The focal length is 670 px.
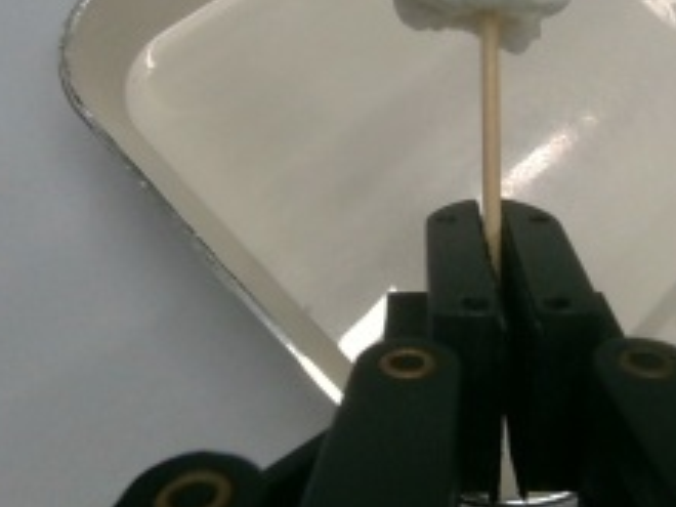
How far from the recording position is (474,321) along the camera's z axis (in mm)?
76

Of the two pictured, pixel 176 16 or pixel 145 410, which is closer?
pixel 145 410

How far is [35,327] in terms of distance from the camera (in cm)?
14.5

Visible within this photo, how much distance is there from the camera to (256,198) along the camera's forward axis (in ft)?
0.499

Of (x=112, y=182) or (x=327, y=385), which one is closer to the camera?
(x=327, y=385)

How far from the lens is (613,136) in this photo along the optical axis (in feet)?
0.509

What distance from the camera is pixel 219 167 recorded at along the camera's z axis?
0.509 ft

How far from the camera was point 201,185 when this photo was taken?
0.154 metres

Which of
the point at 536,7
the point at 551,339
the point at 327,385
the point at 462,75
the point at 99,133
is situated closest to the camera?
the point at 551,339

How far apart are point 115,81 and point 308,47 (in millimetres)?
46

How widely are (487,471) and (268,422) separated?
0.220 ft

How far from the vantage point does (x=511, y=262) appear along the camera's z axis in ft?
0.289

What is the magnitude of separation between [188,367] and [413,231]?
55 mm

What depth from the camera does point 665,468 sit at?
53 mm

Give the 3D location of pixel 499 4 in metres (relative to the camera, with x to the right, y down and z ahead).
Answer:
(0.024, -0.036, 0.094)

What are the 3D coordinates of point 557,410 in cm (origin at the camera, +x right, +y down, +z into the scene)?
(2.5, 1.8, 7.4)

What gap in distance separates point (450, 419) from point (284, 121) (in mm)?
110

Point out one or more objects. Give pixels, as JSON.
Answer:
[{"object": "thin wooden skewer", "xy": [493, 133]}]
